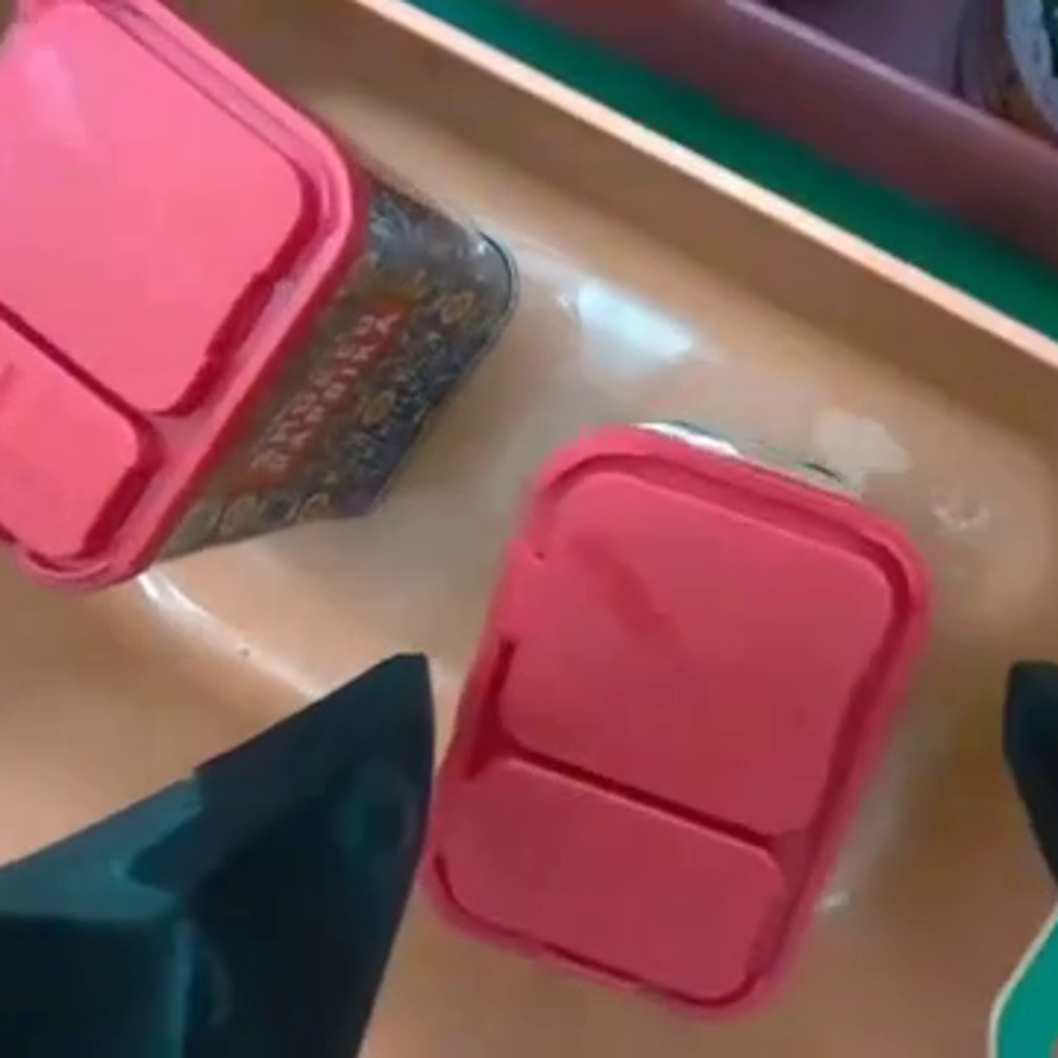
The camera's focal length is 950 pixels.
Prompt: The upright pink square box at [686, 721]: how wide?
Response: 1.8 inches.

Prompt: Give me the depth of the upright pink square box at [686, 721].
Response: 4.2 inches.

